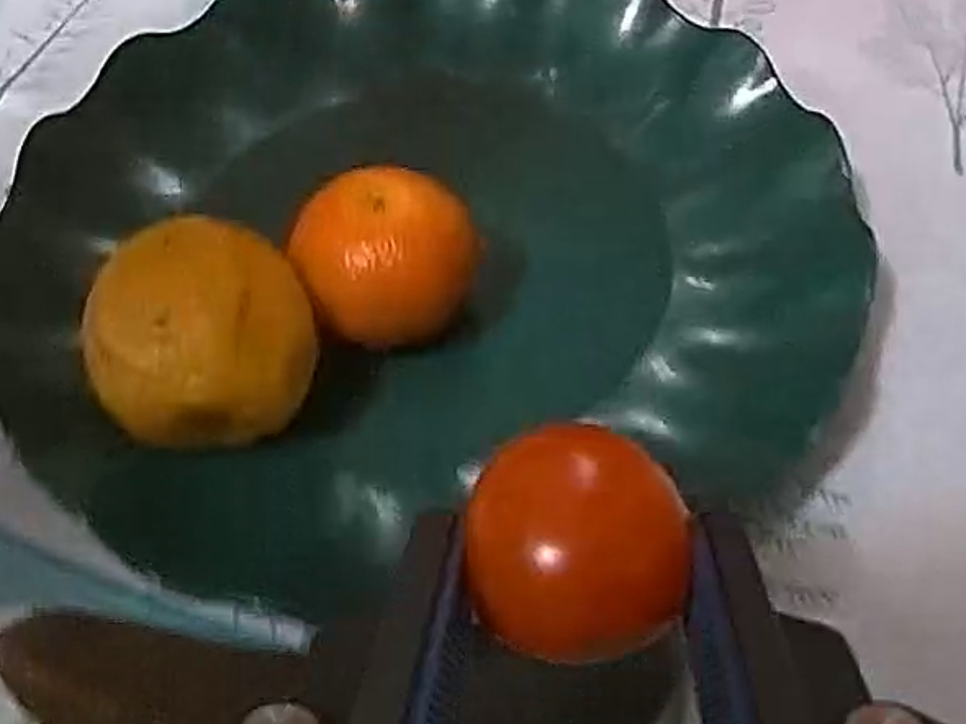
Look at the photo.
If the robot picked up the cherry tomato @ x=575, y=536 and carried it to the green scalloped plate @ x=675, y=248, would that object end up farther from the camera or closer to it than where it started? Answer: farther
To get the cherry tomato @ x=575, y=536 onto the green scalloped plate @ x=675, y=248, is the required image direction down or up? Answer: up
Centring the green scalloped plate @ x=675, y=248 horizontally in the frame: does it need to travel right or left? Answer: left
